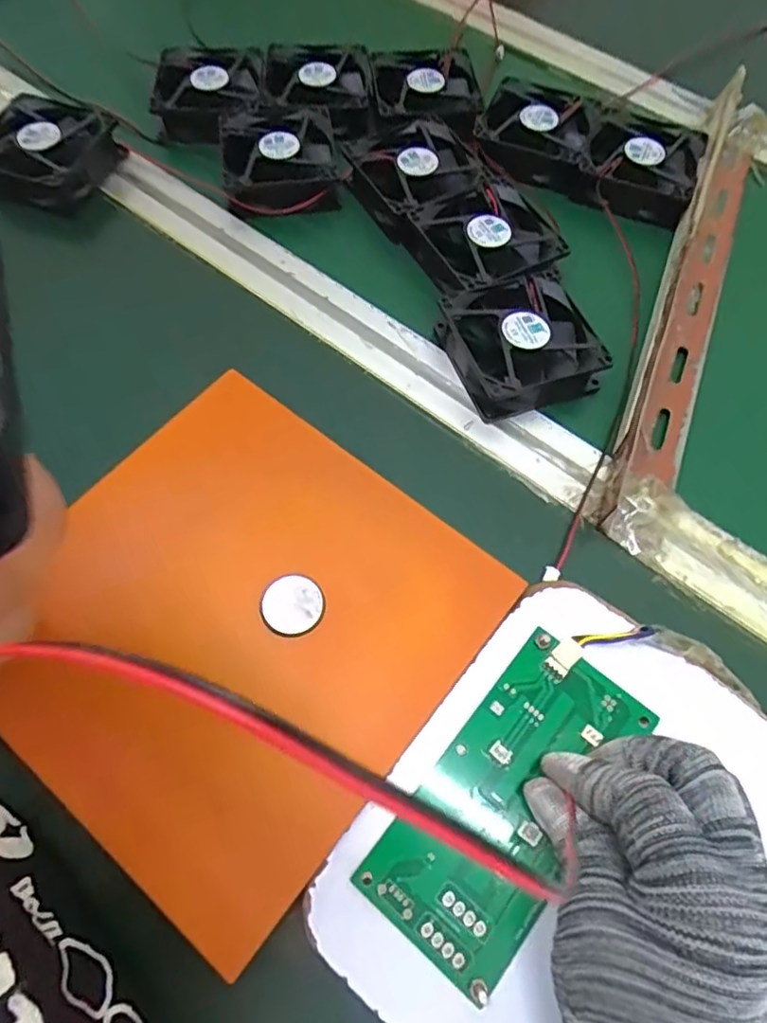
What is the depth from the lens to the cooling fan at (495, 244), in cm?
39.4
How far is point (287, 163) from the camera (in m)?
0.41
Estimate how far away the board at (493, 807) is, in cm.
25.6
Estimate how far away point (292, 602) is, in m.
0.28
